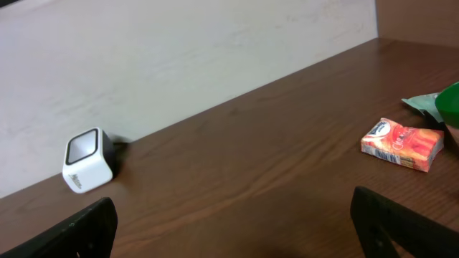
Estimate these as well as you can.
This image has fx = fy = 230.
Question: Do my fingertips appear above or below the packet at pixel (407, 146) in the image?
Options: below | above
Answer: below

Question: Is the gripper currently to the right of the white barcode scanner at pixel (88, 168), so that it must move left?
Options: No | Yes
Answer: Yes

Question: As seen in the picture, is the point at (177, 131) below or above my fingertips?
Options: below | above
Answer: above

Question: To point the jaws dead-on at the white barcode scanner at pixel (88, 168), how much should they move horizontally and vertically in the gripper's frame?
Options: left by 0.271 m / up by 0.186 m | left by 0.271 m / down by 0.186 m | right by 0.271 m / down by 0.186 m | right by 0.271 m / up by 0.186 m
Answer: left by 0.271 m / down by 0.186 m

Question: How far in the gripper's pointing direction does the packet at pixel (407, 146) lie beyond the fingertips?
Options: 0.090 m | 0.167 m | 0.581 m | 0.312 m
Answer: 0.167 m

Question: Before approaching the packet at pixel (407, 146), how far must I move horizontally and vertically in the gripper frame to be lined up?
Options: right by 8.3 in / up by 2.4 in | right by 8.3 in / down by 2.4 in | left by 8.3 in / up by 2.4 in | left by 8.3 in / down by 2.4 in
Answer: right by 8.3 in / down by 2.4 in

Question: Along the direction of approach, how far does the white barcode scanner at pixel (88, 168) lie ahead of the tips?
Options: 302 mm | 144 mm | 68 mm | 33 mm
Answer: 302 mm

